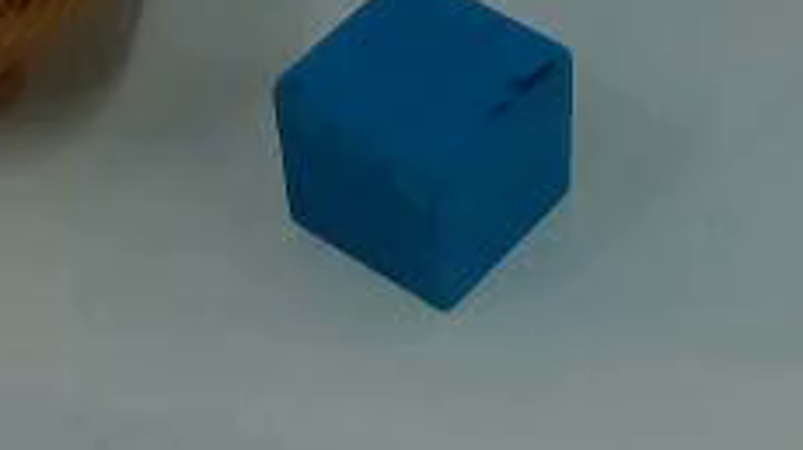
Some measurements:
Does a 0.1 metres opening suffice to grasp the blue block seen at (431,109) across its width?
Yes
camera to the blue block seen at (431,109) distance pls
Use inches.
18.6
